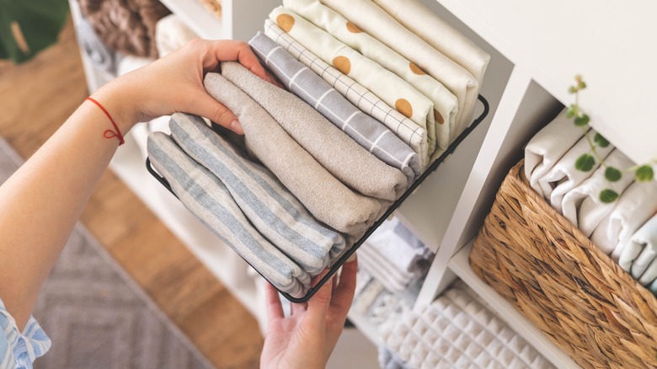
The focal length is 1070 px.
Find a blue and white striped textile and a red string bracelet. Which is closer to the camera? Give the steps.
Blue and white striped textile: pixel (260, 195), depth ≈ 102.7 cm
Red string bracelet: pixel (109, 131), depth ≈ 113.3 cm
Compare the depths: 102.7 < 113.3
Closer: blue and white striped textile
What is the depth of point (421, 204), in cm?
122.0
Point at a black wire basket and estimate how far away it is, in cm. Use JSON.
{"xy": [381, 219], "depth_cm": 104.0}
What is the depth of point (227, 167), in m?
1.044
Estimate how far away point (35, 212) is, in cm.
109.1
